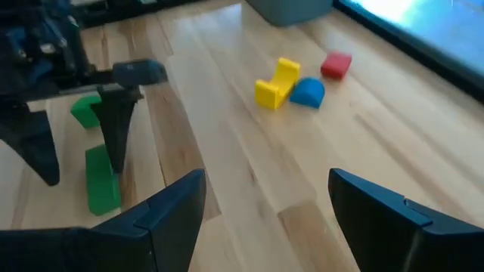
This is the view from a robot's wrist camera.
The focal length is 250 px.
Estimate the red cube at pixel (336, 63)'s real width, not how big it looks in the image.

Around 3.2 cm across.

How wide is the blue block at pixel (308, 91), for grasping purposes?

Probably around 3.7 cm.

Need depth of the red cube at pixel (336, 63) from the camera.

That's 31.7 cm.

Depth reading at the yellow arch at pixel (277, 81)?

Roughly 31.2 cm from the viewpoint.

